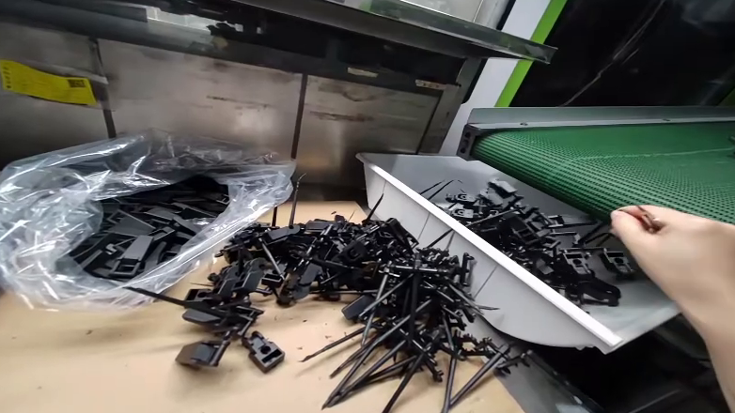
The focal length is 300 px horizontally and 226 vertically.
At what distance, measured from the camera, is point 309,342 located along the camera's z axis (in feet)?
0.95

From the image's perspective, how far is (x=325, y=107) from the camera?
0.50 m

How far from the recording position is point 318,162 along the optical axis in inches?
28.86

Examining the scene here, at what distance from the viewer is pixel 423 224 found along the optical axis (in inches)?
16.49

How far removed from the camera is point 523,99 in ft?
6.65

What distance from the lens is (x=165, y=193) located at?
43.2cm

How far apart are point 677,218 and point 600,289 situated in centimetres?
23.7

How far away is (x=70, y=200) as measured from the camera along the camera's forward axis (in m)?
0.29

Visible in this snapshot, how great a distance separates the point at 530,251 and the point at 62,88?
25.09 inches

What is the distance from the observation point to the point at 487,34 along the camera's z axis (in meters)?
0.35

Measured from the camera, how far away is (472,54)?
506mm

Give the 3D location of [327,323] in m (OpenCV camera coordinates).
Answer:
(-0.040, 0.151, 0.309)

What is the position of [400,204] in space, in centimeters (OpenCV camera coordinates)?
(4.9, -0.6, 45.6)

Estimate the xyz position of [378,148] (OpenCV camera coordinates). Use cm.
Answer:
(2.3, -16.4, 61.4)
